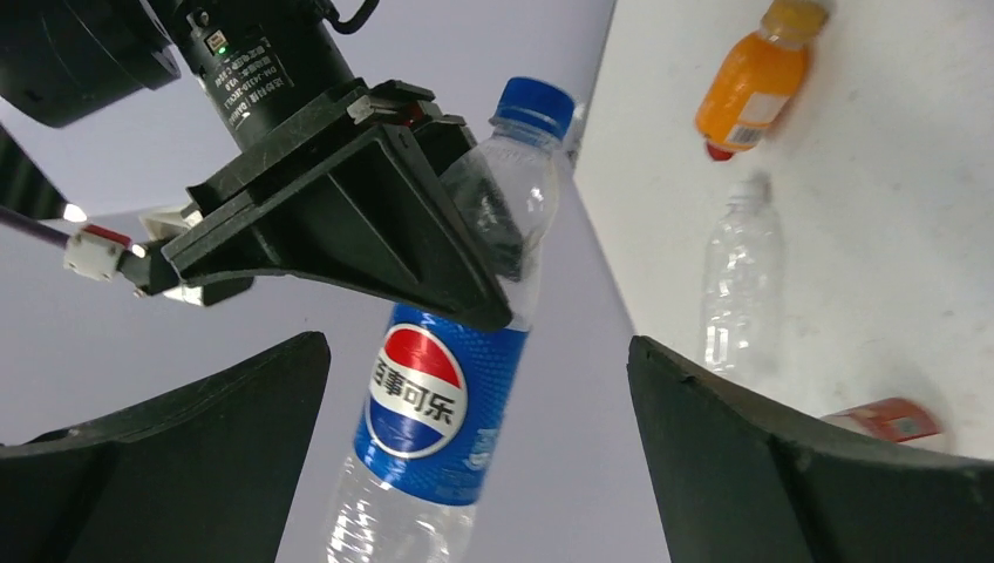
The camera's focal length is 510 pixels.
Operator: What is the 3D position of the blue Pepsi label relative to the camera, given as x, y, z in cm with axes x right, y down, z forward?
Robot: (-1.8, 2.9, 19.2)
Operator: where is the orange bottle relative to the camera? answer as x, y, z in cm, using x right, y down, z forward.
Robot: (22.0, -17.9, 40.8)
